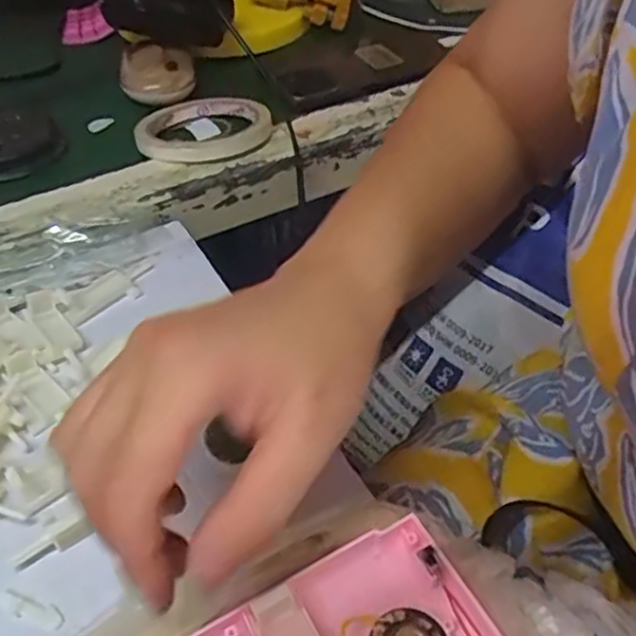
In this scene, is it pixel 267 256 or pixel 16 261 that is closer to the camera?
pixel 16 261

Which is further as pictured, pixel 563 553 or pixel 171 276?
pixel 171 276

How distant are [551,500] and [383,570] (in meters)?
0.13

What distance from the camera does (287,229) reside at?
1.706 feet

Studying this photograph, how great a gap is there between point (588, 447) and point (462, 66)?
203 millimetres

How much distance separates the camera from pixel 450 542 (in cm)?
26.8

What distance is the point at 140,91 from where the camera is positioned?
0.54 m

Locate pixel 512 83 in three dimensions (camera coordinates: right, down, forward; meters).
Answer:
(0.100, -0.121, 0.351)

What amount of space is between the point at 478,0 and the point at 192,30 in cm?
30.1

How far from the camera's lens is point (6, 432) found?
0.33 meters

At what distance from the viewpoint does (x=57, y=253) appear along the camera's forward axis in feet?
1.35

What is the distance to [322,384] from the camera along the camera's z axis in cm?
22.4

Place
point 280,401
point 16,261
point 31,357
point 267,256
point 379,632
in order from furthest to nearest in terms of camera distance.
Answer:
point 267,256, point 16,261, point 31,357, point 379,632, point 280,401

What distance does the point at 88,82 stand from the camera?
0.57 metres

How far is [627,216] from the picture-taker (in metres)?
0.23

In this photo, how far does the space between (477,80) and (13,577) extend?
319 millimetres

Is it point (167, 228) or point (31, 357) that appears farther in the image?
point (167, 228)

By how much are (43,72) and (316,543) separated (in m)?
0.49

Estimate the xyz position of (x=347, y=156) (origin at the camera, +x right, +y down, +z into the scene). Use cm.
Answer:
(2.2, -12.2, 51.2)

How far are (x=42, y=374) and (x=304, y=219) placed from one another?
235 millimetres

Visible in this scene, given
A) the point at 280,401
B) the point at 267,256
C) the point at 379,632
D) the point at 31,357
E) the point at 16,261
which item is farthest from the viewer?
the point at 267,256

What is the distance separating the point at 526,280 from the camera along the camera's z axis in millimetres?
800

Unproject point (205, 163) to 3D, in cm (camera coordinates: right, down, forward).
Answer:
(-7.8, -10.7, 47.1)
